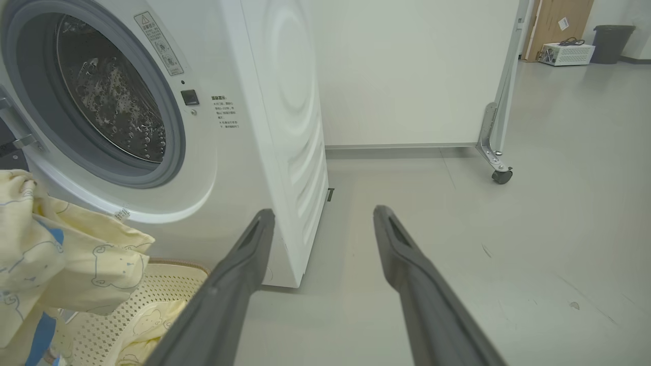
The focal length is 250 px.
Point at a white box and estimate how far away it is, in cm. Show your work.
Pixel: (565, 53)
Endpoints: (540, 53), (591, 56)
Apparent size = sqrt((591 - 540)^2 + (56 - 53)^2) = 51 px
Real size: about 41.6 cm
Depth = focal length * real size / apparent size = 250 * 41.6 / 51 = 203.9 cm
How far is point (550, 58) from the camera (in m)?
2.167
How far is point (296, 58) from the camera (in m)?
0.518
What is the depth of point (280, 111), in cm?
44.6
